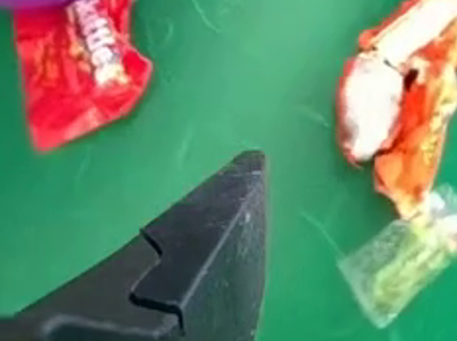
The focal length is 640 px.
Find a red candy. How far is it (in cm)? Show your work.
Pixel: (85, 67)
Edges: (24, 82), (138, 52)
Size in pixels = √((138 - 24)² + (82 - 52)²) = 118 px
Actual size ≈ 6.1 cm
Distance = focal length · actual size / size in pixels = 640 · 6.1 / 118 = 33.1 cm
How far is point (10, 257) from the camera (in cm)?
29.1
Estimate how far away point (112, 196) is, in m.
0.31
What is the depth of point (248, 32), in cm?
36.0
